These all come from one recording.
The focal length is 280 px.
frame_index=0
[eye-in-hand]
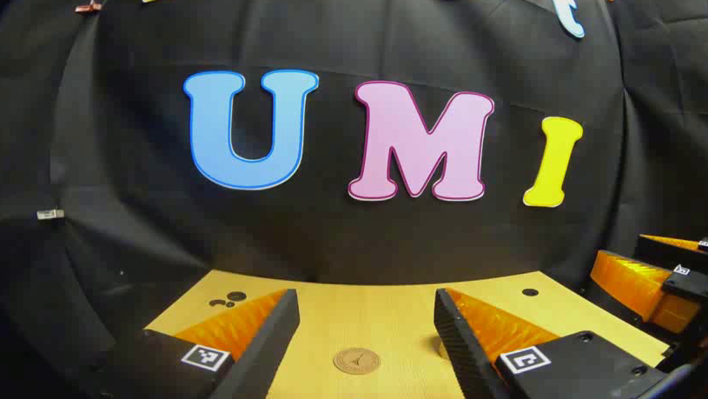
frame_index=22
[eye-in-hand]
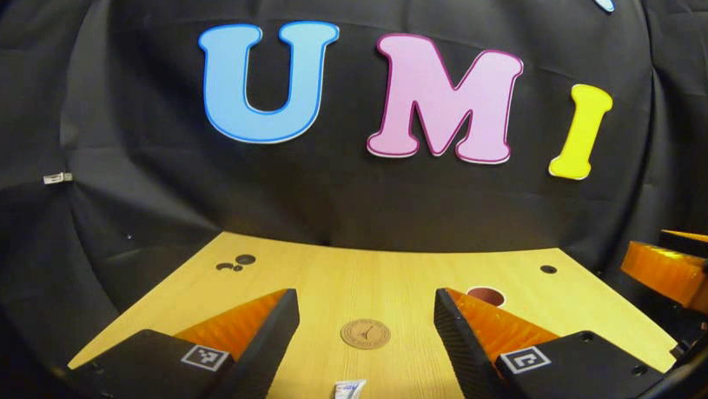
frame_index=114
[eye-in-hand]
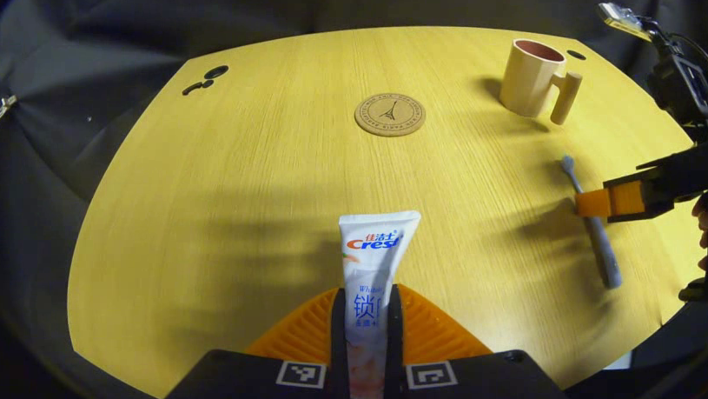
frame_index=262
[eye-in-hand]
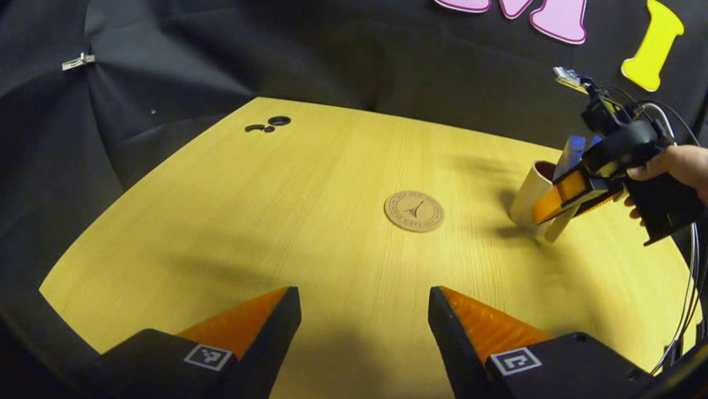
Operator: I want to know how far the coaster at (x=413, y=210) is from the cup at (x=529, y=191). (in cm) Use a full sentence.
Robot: The distance of the coaster at (x=413, y=210) from the cup at (x=529, y=191) is about 18.0 cm.
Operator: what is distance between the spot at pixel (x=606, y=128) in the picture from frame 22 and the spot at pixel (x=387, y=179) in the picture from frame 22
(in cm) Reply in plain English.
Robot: Straight-line distance, the spot at pixel (x=606, y=128) in the picture from frame 22 to the spot at pixel (x=387, y=179) in the picture from frame 22: 71.6 cm.
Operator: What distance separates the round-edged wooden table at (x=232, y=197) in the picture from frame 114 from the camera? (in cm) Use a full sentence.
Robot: The z-distance from the camera to the round-edged wooden table at (x=232, y=197) in the picture from frame 114 is 28.5 cm.
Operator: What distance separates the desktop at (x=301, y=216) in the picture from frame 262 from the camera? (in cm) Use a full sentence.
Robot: The estimated depth of the desktop at (x=301, y=216) in the picture from frame 262 from the camera is 37.4 cm.
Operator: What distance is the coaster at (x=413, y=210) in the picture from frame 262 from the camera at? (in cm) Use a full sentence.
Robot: The z-distance from the camera to the coaster at (x=413, y=210) in the picture from frame 262 is 40.0 cm.
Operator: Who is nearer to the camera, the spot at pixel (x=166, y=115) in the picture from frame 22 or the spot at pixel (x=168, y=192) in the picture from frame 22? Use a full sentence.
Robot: Out of the spot at pixel (x=166, y=115) in the picture from frame 22 and the spot at pixel (x=168, y=192) in the picture from frame 22, closest to the camera is the spot at pixel (x=166, y=115) in the picture from frame 22.
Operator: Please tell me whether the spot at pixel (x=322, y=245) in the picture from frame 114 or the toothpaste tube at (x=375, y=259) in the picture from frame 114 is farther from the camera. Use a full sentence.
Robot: Checking the spot at pixel (x=322, y=245) in the picture from frame 114 against the toothpaste tube at (x=375, y=259) in the picture from frame 114, the farther from the camera turns out to be the spot at pixel (x=322, y=245) in the picture from frame 114.
